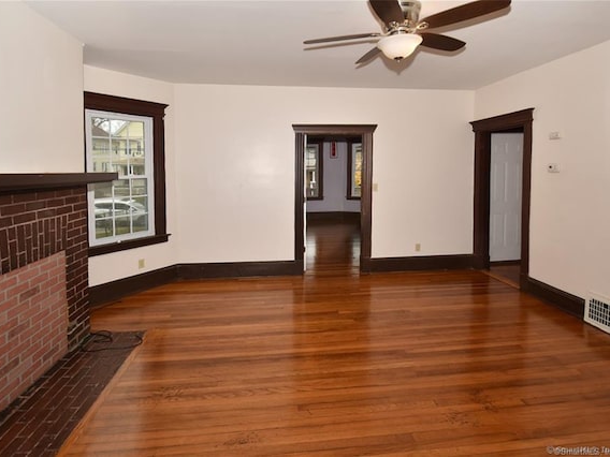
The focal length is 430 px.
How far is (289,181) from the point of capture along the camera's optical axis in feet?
19.4

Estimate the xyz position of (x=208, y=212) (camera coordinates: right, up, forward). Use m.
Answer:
(-1.29, 0.21, 5.78)

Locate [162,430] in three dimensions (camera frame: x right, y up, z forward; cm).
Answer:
(-80, -114, 242)

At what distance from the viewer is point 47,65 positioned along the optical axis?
3208mm

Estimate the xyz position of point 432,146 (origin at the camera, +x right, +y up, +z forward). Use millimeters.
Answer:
(1807, 1167, 6147)

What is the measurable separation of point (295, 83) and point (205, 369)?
150 inches

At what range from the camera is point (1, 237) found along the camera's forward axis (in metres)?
2.52

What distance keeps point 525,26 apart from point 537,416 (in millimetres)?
2883

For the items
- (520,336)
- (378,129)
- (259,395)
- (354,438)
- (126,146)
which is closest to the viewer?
(354,438)

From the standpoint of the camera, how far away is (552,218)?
4.68 meters

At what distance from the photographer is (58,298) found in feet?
10.6

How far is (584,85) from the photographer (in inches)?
163

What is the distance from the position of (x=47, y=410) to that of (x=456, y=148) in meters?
5.66

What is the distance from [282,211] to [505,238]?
11.1 ft

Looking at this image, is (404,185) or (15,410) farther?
(404,185)

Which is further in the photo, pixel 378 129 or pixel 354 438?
pixel 378 129

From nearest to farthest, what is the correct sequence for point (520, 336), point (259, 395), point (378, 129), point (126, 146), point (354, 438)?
point (354, 438) < point (259, 395) < point (520, 336) < point (126, 146) < point (378, 129)

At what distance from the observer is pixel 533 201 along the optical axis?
16.4 ft

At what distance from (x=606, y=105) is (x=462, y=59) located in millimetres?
1373

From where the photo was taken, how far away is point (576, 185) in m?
4.32

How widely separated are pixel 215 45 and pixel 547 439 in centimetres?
388

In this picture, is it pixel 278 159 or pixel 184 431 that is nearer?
pixel 184 431

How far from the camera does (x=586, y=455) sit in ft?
7.30
